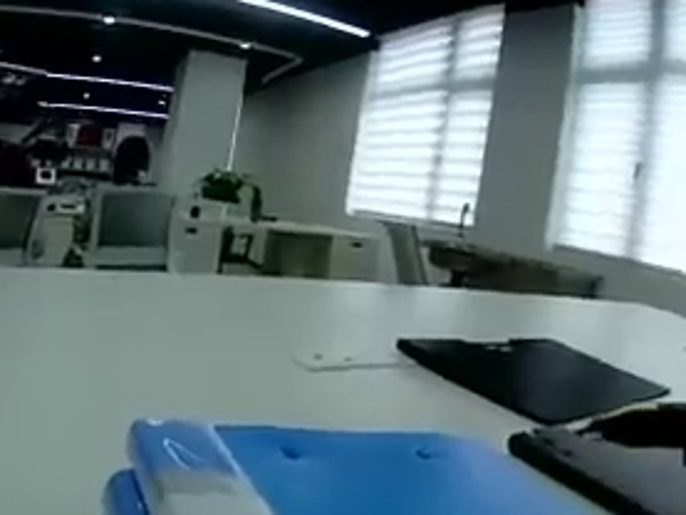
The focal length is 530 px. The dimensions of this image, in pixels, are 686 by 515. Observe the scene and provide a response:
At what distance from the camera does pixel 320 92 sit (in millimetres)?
6012

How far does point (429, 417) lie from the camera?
0.453 meters

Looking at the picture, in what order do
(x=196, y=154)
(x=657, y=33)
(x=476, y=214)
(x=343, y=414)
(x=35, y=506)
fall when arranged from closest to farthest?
(x=35, y=506)
(x=343, y=414)
(x=657, y=33)
(x=476, y=214)
(x=196, y=154)

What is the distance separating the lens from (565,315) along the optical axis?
47.25 inches

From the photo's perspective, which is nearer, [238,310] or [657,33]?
[238,310]

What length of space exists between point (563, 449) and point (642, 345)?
76.1cm

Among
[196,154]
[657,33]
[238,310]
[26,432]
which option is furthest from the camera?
[196,154]

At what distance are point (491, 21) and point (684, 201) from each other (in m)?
2.143

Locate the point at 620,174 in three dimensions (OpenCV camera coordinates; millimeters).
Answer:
(1543, -504, 2643)

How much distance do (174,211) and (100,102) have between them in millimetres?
4294

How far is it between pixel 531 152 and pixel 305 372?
3.078 metres

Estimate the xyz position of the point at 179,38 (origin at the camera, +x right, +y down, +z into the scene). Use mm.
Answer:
(-2043, -2714, 5856)

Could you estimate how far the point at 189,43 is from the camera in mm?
5948

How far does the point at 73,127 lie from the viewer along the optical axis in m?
5.949

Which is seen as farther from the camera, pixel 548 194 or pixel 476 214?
pixel 476 214

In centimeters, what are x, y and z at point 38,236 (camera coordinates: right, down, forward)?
(-146.0, -13.6, 221.0)

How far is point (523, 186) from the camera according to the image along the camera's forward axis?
10.711ft

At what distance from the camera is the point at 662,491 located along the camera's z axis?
0.972ft

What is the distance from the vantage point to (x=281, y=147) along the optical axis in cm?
679.5

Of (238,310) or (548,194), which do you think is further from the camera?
(548,194)

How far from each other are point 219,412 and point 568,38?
11.087ft

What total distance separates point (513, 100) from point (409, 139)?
48.16 inches

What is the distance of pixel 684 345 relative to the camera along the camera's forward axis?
1.063 meters
